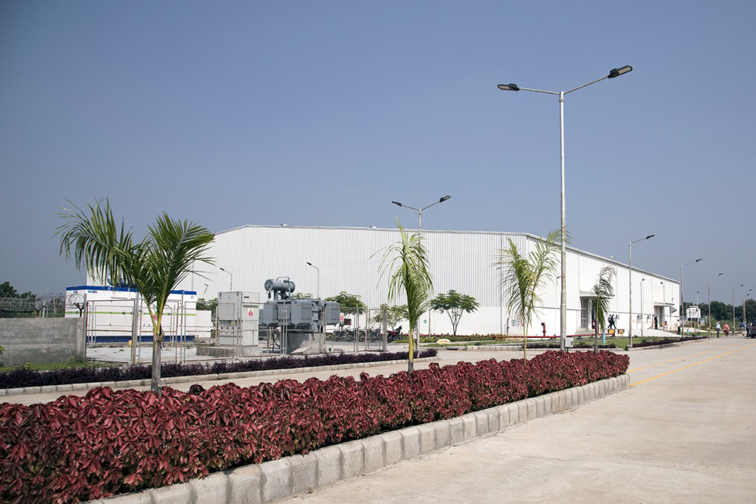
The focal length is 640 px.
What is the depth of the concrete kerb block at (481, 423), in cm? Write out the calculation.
Opposite edges: (479, 411), (483, 435)
Actual size ~ 36.8 cm
Apparent size = sqrt((483 - 479)**2 + (435 - 411)**2) = 24 px
Distance from the camera = focal length * actual size / apparent size = 640 * 36.8 / 24 = 981.3 cm
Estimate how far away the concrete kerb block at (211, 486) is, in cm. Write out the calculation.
Opposite edges: (190, 483), (227, 483)
Actual size ~ 31.7 cm
Apparent size = 227 - 190 = 37 px
Distance from the camera = focal length * actual size / apparent size = 640 * 31.7 / 37 = 548.3 cm
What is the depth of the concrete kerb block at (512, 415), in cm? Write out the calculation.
Opposite edges: (512, 403), (514, 425)
Actual size ~ 36.2 cm
Apparent size = sqrt((514 - 512)**2 + (425 - 403)**2) = 22 px
Distance from the camera = focal length * actual size / apparent size = 640 * 36.2 / 22 = 1053.1 cm
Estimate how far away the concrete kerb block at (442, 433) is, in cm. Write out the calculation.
Opposite edges: (440, 420), (444, 447)
Actual size ~ 36.6 cm
Apparent size = sqrt((444 - 440)**2 + (447 - 420)**2) = 27 px
Distance from the camera = focal length * actual size / apparent size = 640 * 36.6 / 27 = 867.6 cm
